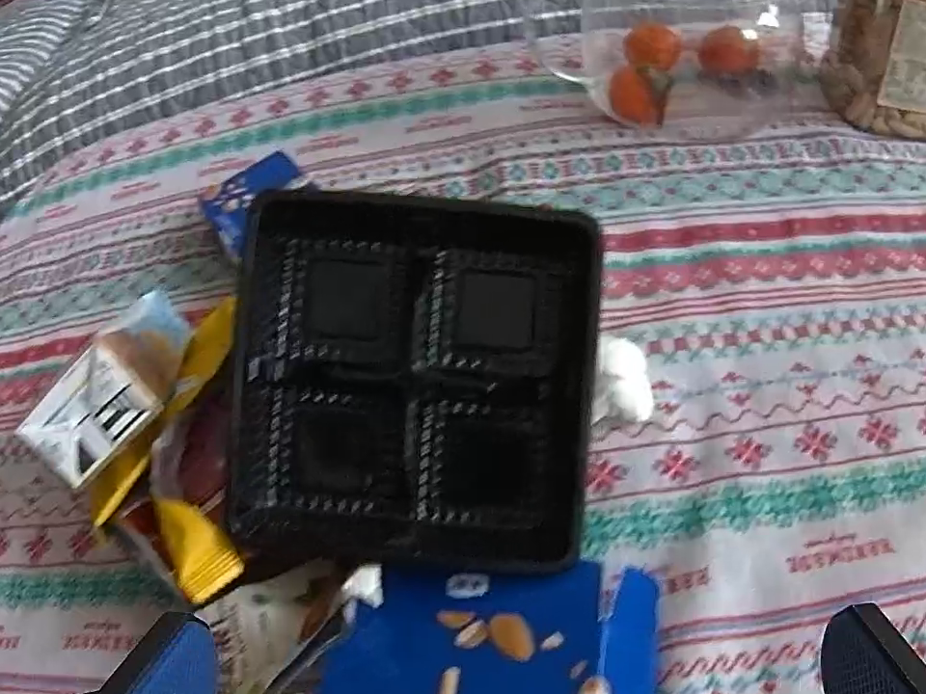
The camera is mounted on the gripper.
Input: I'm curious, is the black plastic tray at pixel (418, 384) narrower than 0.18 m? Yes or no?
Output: yes
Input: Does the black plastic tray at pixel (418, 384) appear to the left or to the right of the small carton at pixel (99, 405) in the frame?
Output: right
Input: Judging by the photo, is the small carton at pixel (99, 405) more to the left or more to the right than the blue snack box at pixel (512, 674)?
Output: left
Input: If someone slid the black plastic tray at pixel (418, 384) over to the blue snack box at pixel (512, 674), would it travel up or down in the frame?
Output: down
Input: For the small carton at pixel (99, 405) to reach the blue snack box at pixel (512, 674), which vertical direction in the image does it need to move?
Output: down
